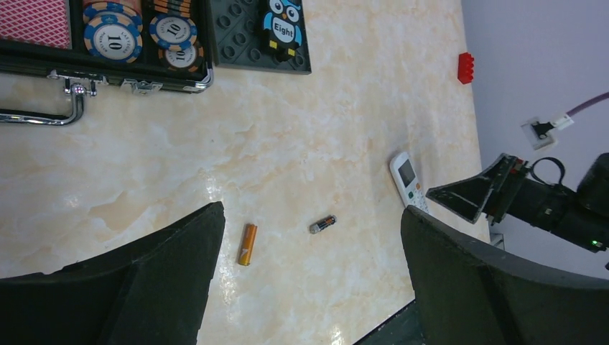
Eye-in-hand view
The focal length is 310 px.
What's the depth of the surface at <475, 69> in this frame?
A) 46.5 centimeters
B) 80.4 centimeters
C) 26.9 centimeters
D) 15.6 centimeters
B

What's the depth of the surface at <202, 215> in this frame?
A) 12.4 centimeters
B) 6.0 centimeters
A

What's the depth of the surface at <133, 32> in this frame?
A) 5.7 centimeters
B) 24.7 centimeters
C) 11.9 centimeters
B

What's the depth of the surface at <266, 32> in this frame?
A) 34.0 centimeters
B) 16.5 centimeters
A

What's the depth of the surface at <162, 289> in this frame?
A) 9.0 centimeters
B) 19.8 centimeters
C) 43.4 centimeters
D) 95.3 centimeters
A

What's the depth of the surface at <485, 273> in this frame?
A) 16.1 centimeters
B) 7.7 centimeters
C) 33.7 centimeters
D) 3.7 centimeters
B

